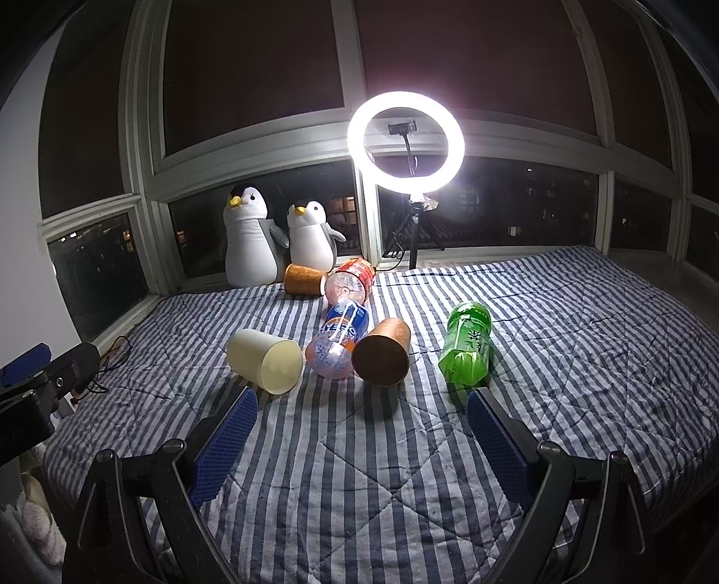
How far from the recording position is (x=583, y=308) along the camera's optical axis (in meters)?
0.431

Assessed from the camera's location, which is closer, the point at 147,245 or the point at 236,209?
the point at 236,209

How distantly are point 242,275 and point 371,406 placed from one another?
54.3cm

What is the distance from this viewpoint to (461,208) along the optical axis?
2.492 feet

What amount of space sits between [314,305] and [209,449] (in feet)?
1.690

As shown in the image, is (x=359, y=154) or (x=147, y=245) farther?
(x=147, y=245)

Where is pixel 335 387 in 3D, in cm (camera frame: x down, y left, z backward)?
(9.9, 3.3, -35.7)

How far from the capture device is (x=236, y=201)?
0.619 metres

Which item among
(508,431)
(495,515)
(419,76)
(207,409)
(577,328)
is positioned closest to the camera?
(508,431)

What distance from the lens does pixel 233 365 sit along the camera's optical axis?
362mm

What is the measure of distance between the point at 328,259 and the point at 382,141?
1.141ft

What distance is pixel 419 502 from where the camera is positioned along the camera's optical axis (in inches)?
8.04

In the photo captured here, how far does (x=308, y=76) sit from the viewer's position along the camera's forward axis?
548 mm

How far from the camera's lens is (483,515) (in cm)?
17.8

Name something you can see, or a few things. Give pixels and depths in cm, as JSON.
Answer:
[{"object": "green bottle", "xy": [468, 344], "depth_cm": 31.5}, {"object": "red-labelled bottle", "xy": [352, 283], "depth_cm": 51.7}, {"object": "orange soda bottle", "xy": [338, 344], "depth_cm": 34.6}]

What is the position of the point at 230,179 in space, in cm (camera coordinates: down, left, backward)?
(-39.0, 38.6, -68.9)

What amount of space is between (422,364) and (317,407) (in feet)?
0.509

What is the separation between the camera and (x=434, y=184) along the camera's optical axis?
1.933 ft
